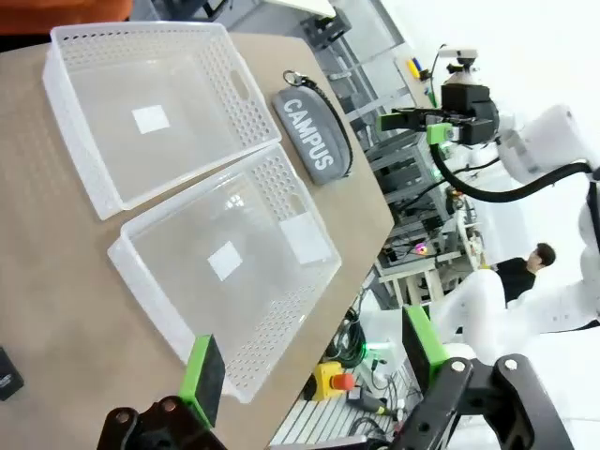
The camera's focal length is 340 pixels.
width of the grey pouch: 10 cm
length (the grey pouch): 23 cm
